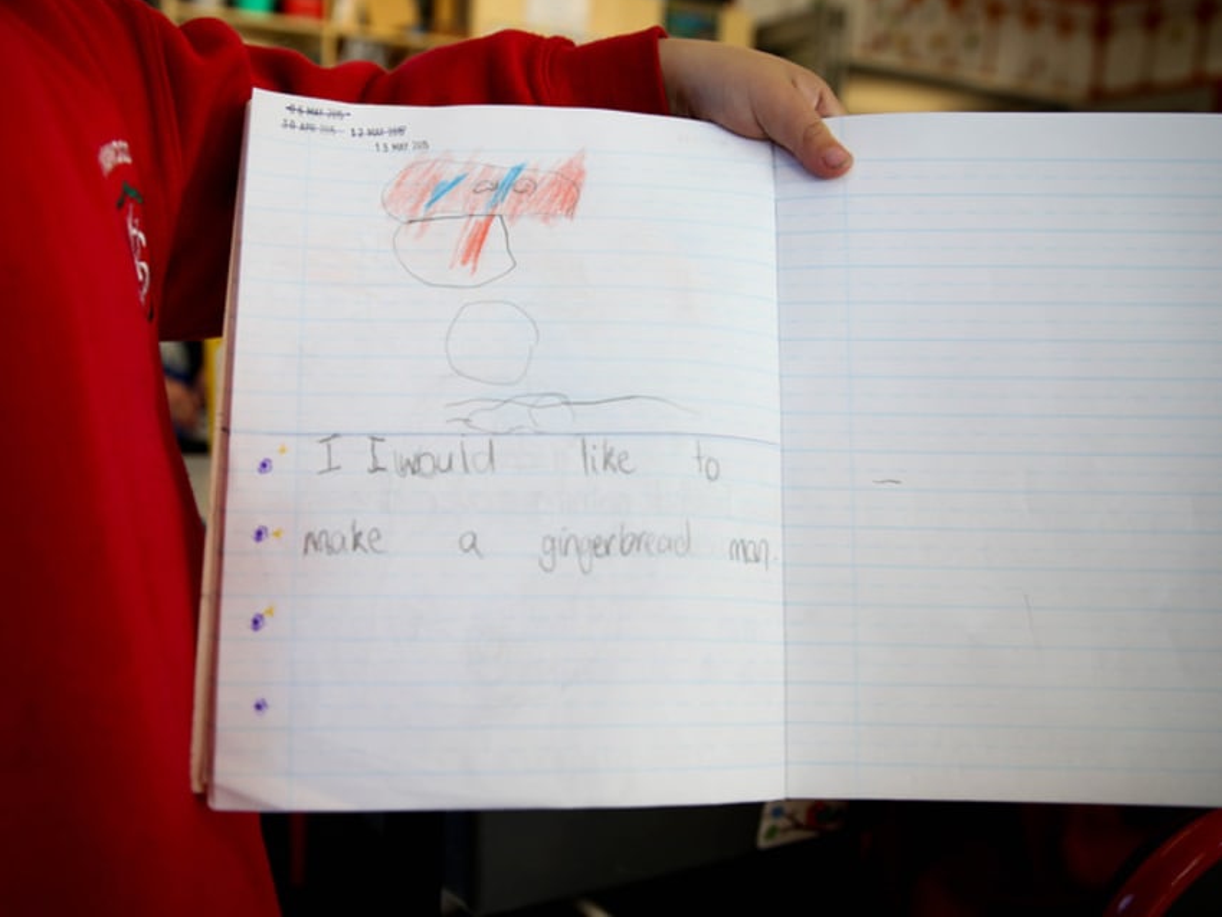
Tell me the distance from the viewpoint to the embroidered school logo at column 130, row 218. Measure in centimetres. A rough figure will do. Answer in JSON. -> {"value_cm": 41}
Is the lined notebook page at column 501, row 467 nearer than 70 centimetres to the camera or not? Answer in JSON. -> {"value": true}
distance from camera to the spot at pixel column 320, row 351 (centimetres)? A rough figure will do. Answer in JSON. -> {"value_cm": 42}
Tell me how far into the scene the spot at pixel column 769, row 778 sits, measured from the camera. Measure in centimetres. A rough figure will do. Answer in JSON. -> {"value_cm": 42}
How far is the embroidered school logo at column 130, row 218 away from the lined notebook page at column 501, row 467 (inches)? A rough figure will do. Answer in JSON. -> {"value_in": 6}
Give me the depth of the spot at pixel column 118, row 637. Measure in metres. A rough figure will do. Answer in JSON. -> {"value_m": 0.36}
